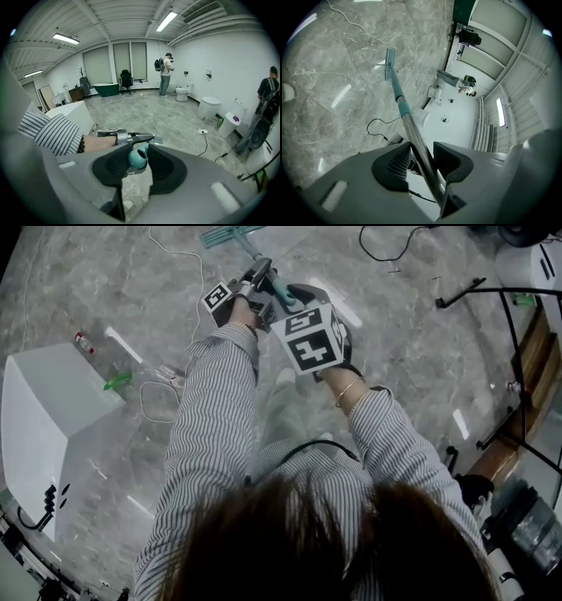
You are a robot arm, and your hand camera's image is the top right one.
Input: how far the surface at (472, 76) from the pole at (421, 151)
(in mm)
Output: around 3921 mm
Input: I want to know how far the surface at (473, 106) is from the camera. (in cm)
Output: around 293.5 cm
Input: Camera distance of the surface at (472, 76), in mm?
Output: around 2540 mm
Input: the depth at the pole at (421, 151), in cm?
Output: around 9.1 cm
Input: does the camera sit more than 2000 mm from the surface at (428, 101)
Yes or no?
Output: yes
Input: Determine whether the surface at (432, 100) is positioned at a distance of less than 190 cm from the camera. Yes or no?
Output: no
